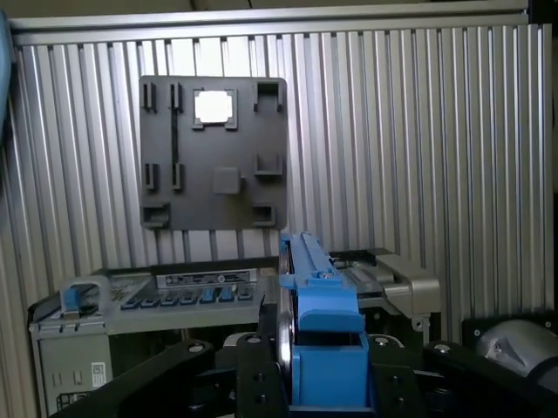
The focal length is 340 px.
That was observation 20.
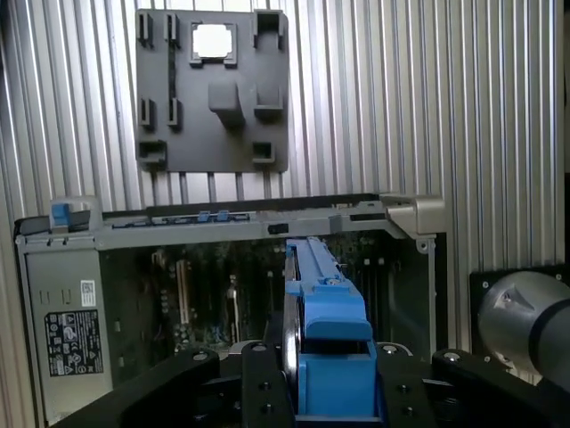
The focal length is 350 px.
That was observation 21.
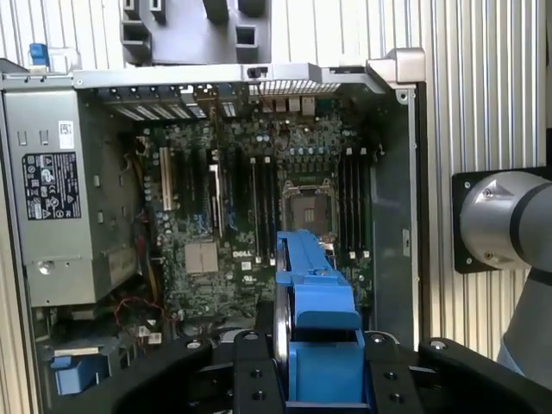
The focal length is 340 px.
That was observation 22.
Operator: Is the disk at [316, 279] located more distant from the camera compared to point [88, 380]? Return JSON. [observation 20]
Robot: {"answer": false}
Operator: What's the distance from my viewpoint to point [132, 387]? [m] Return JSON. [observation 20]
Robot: {"answer_m": 0.079}
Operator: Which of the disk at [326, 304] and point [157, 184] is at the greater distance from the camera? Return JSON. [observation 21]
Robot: {"answer": "point [157, 184]"}
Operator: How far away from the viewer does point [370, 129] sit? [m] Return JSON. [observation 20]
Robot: {"answer_m": 0.510}
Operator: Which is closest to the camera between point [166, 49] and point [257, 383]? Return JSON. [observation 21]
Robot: {"answer": "point [257, 383]"}
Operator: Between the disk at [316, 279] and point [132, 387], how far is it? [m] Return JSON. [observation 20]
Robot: {"answer_m": 0.060}
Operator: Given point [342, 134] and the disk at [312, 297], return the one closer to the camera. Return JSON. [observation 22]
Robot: {"answer": "disk at [312, 297]"}
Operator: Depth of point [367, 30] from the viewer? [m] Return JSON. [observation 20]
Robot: {"answer_m": 0.501}
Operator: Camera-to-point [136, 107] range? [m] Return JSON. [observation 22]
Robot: {"answer_m": 0.379}
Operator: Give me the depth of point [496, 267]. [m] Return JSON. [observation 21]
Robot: {"answer_m": 0.539}
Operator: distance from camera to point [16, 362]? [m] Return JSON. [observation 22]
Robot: {"answer_m": 0.497}
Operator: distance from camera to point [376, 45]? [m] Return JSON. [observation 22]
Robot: {"answer_m": 0.500}
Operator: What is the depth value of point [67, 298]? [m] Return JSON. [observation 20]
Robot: {"answer_m": 0.333}
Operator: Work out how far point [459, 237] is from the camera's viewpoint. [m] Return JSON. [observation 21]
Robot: {"answer_m": 0.530}
